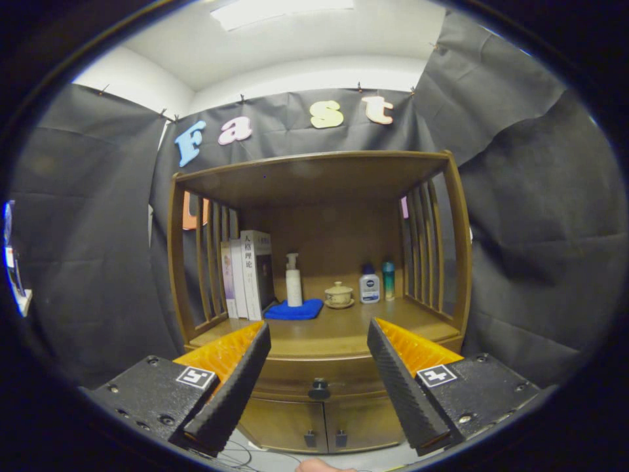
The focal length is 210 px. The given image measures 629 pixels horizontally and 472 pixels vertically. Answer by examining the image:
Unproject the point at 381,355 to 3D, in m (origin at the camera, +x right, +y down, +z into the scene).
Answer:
(0.042, 0.087, 0.108)

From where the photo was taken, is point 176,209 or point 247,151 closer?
point 176,209

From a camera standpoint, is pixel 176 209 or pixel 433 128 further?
pixel 433 128

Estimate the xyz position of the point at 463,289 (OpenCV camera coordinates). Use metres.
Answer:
(0.274, 0.112, 0.305)

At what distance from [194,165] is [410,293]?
4.551ft

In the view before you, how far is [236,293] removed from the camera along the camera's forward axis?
0.537 m

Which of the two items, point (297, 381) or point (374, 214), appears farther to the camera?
point (374, 214)

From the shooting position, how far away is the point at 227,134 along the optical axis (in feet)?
3.616

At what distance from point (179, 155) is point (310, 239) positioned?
3.921 feet

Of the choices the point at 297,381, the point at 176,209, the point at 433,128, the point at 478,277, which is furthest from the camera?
the point at 433,128

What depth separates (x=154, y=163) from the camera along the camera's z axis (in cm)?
105.3

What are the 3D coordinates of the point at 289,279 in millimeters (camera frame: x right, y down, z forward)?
(-78, 153, 632)

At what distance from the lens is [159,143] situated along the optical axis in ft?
3.426

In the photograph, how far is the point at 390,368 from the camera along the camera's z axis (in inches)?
3.46

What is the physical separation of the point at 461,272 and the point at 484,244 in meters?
0.681

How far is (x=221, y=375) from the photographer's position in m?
0.070

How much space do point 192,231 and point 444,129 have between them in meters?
1.586

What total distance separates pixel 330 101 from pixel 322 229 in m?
1.037

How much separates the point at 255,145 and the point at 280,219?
0.685 meters

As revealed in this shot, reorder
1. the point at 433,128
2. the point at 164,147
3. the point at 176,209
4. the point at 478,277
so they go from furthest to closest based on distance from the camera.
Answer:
1. the point at 164,147
2. the point at 433,128
3. the point at 478,277
4. the point at 176,209

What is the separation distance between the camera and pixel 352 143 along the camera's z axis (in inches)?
41.65

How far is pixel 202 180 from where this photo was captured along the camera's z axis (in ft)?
1.264

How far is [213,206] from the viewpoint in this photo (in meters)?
0.561
